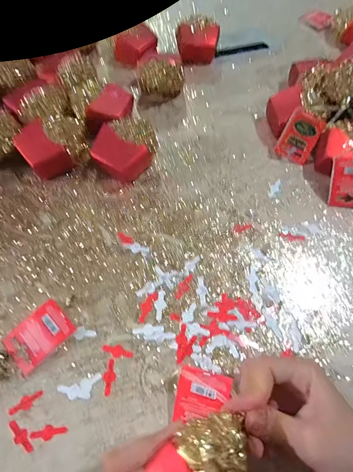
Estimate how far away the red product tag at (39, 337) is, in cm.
27.8
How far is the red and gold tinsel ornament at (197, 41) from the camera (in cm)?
48.6
